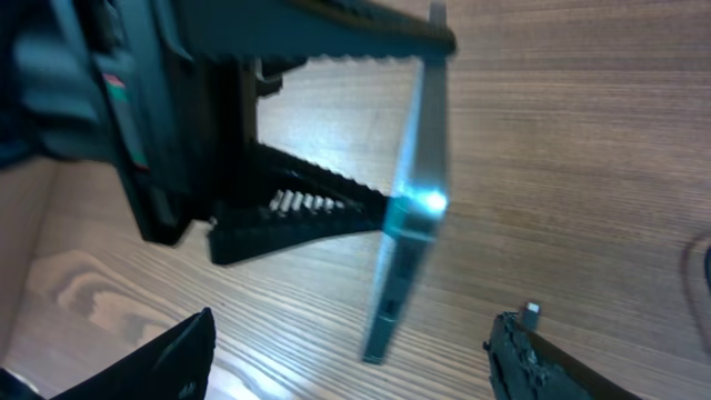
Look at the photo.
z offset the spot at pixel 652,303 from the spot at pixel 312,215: 13.7 centimeters.
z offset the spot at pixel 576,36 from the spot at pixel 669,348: 6.9 centimeters.
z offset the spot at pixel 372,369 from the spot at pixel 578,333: 6.6 centimeters.
